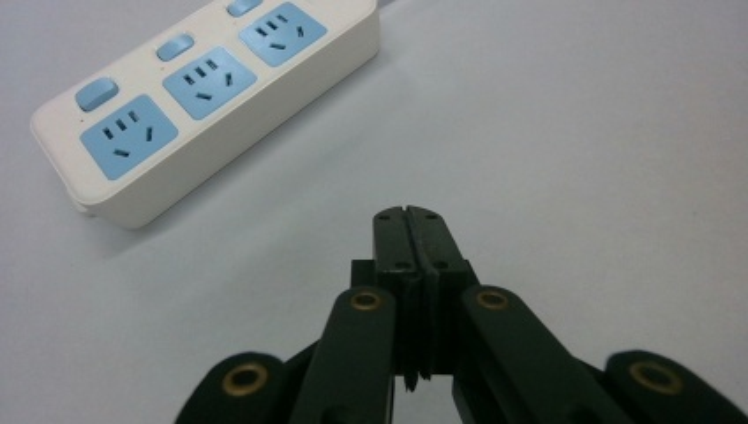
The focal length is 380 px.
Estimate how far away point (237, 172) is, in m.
0.188
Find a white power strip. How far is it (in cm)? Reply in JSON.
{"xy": [138, 133], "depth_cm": 16.5}
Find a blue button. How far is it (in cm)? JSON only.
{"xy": [103, 89], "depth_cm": 17.4}
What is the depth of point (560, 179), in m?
0.176
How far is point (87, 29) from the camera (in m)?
0.244
